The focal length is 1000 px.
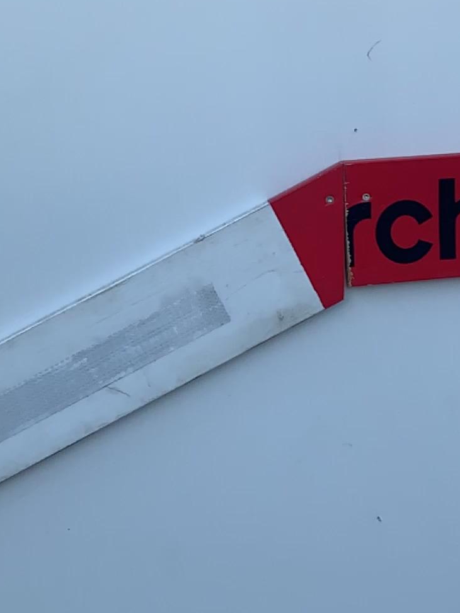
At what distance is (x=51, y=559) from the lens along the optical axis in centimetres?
125

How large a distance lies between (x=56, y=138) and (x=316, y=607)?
2.17 ft

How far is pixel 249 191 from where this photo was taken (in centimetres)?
116

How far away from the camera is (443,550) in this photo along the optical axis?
4.22 feet

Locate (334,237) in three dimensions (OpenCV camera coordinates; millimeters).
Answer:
(121, -79, 1155)

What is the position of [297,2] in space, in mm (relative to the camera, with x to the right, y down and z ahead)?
(75, -343, 1105)

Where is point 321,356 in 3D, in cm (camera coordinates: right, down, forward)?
(11, 6, 121)

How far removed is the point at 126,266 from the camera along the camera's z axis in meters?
1.17

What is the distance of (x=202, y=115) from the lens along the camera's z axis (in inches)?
44.6

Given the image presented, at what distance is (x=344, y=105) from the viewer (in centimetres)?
114

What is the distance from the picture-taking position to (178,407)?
3.97 feet

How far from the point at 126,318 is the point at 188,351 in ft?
0.27

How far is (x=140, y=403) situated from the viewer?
3.93 ft

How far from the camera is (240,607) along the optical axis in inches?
50.7
